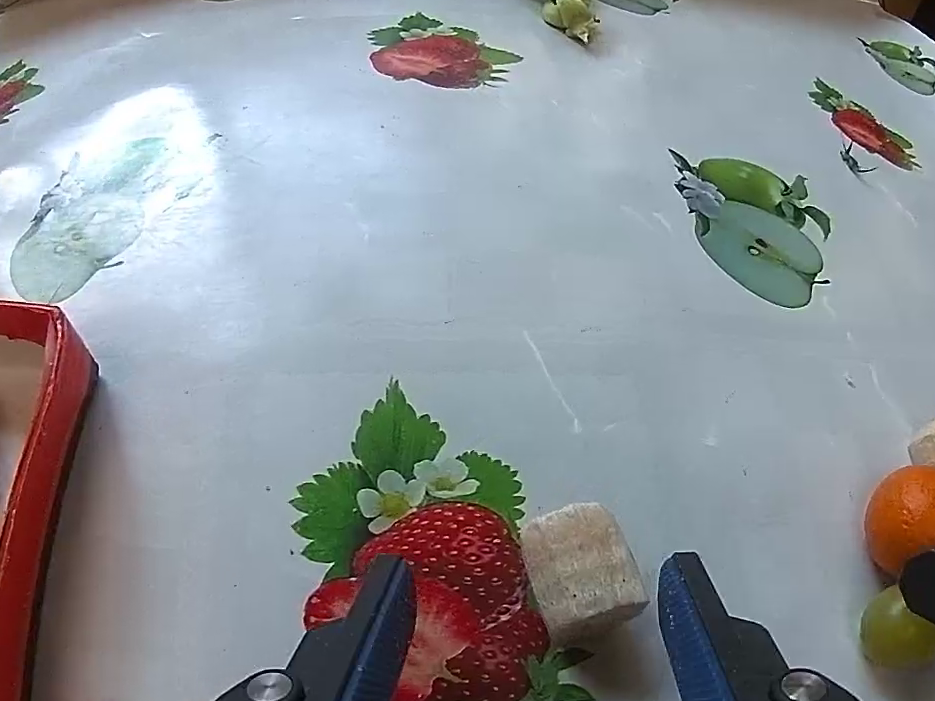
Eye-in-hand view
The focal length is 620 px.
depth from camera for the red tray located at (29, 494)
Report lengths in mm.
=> ~107 mm
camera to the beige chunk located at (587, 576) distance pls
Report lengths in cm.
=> ~12.7 cm
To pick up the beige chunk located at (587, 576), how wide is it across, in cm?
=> ~2.4 cm
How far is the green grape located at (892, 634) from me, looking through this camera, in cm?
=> ~13.7 cm
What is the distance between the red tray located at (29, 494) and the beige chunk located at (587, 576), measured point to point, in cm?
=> ~13.1 cm
